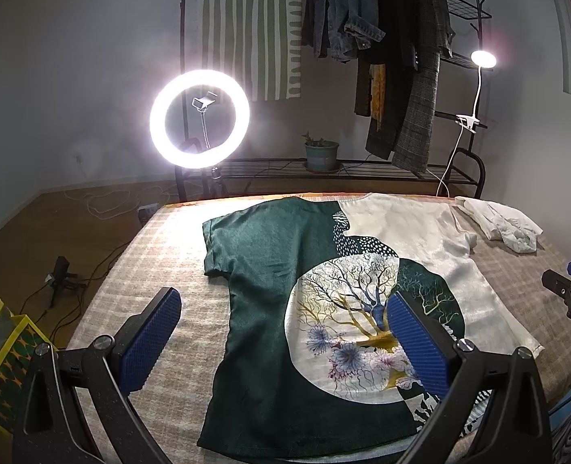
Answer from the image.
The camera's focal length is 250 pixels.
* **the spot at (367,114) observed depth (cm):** 96.9
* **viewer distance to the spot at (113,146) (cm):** 142.1
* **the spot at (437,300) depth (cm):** 34.4
